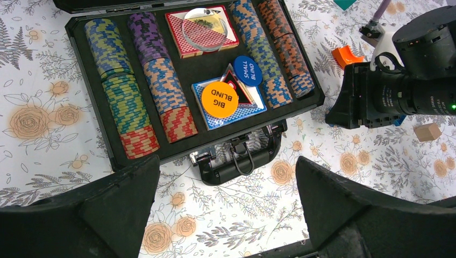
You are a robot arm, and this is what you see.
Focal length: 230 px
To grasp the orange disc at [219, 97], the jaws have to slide left.
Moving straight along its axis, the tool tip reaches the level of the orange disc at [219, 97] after 14.2 centimetres.
